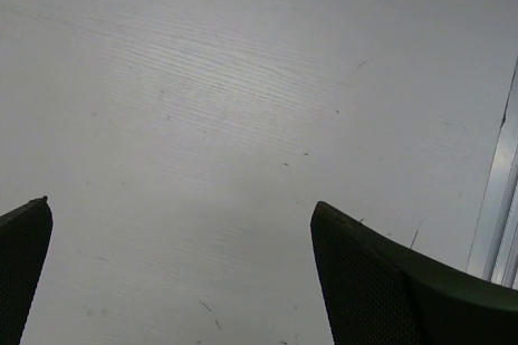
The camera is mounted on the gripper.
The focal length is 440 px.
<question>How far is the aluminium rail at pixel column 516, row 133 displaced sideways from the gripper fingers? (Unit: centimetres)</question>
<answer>Right 31.4 centimetres</answer>
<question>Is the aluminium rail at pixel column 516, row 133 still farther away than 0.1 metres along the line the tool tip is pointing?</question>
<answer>Yes</answer>
